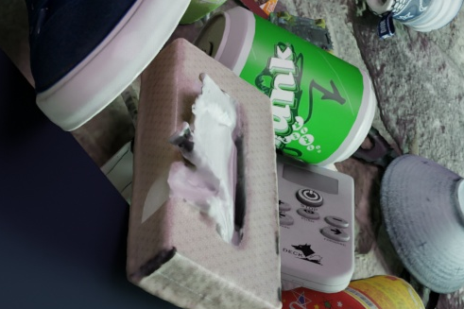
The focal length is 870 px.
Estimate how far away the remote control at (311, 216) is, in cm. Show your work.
Edges: (316, 166), (316, 291)
Real size across the view ≈ 9.4 cm
Size in pixels = 291 - 166 = 125 px
Depth = focal length × real size / size in pixels = 870 × 9.4 / 125 = 65.4 cm
